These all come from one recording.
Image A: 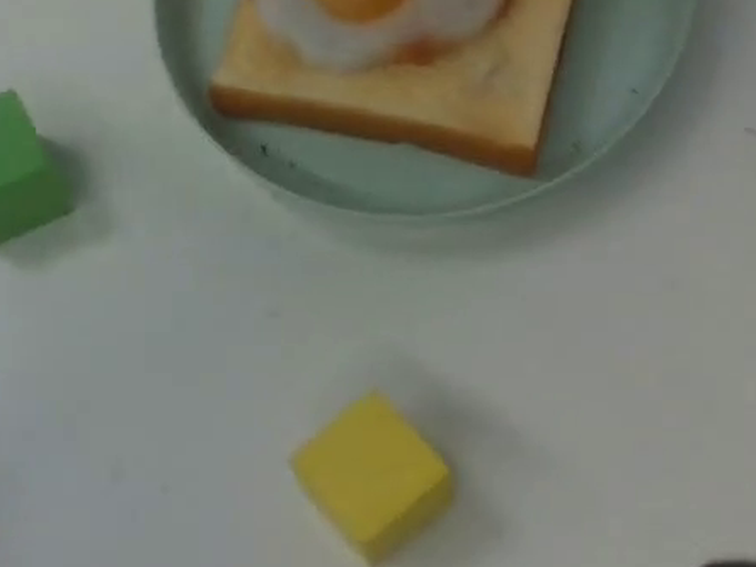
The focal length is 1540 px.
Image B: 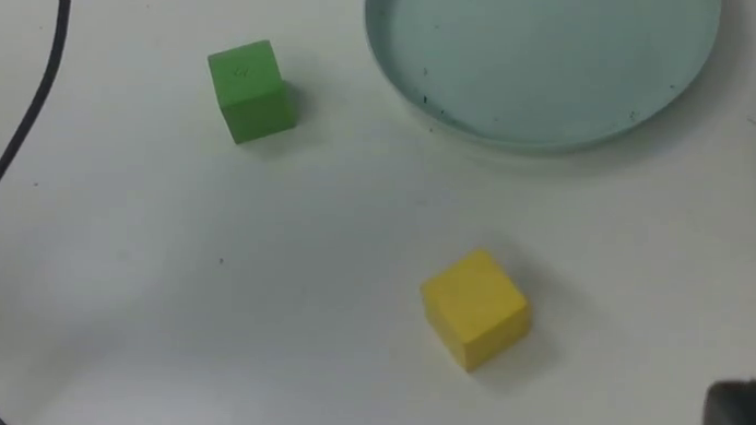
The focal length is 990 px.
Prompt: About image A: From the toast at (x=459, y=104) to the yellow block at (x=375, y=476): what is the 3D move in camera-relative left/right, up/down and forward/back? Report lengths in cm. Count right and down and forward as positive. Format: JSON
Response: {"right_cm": -3.5, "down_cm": 11.9, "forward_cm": -5.6}

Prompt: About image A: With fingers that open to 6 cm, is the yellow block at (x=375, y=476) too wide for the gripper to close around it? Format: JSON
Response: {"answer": false}

